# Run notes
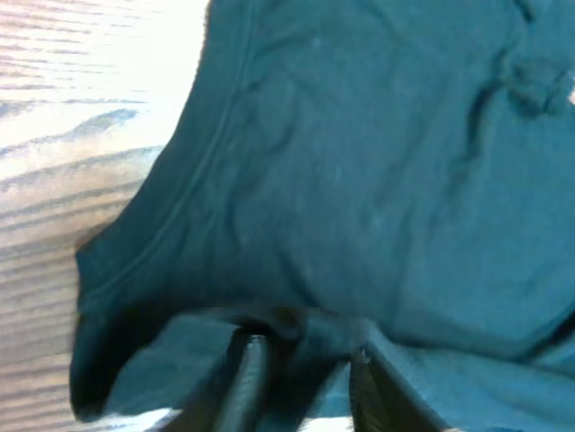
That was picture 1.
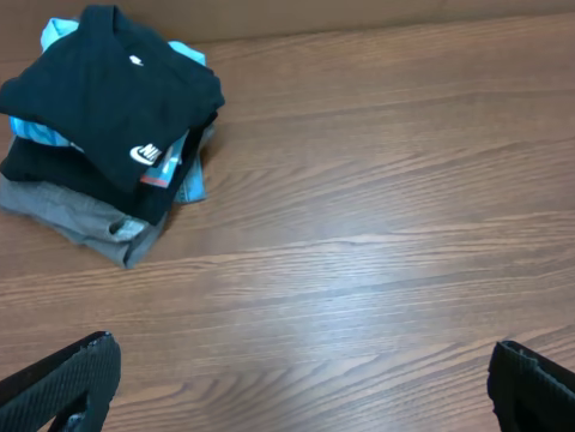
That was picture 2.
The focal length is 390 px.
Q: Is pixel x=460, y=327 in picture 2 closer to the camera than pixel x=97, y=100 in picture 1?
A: No
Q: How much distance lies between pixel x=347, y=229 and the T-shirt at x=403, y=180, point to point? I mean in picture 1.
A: 4.9 cm
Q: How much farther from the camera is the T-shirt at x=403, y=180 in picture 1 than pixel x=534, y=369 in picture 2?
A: 16.8 cm
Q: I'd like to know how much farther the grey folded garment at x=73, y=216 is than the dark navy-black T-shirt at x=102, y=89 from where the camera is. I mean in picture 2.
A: 8.2 cm
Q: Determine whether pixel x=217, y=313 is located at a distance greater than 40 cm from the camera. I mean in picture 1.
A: No
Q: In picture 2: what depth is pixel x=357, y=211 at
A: 56.8 cm
